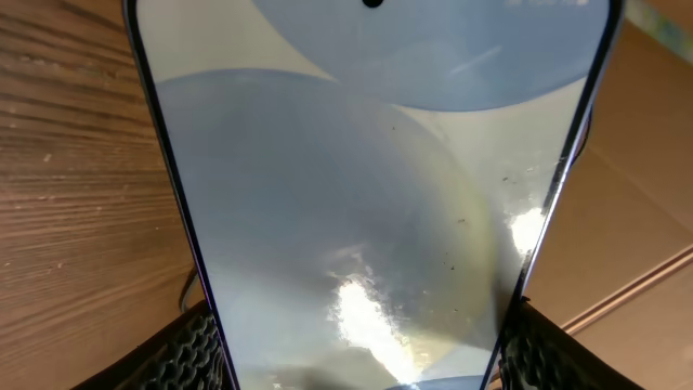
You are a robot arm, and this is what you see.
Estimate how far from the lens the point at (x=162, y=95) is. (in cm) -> roughly 6.2 cm
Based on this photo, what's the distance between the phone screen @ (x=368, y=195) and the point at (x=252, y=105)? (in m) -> roughly 0.028 m
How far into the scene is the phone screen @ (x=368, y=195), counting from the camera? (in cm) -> roughly 7.2 cm
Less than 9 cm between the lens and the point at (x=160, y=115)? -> yes
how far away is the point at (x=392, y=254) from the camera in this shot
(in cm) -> roughly 7.9 cm
